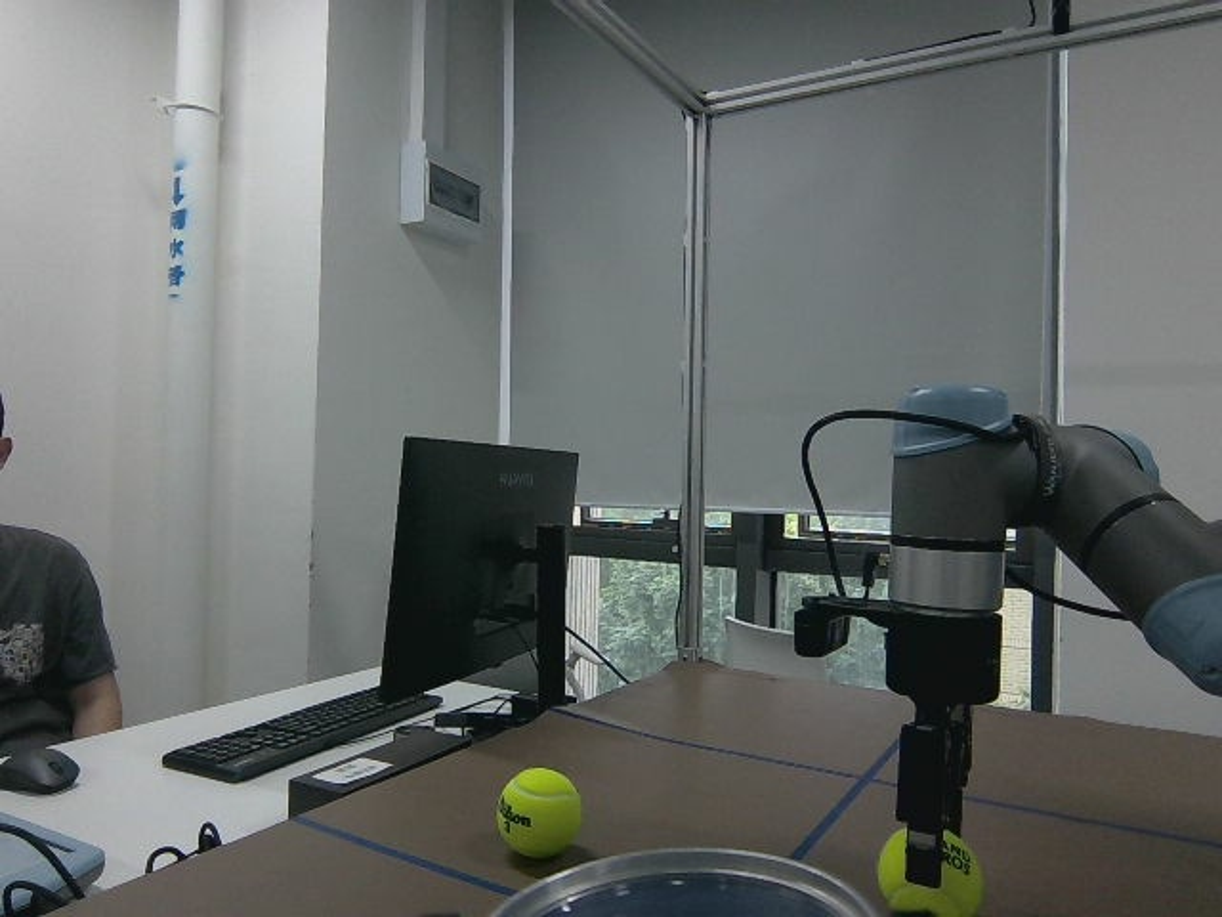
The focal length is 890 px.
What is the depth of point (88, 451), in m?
2.489
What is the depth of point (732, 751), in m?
0.992
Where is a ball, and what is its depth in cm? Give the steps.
Pixel: (541, 801)
Edges: (497, 813), (581, 813)
Span in pixels = 581 - 497 = 84 px
True span ≈ 6.7 cm
Depth = focal length · true span / span in pixels = 890 · 6.7 / 84 = 71.0 cm
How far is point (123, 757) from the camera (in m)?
1.226
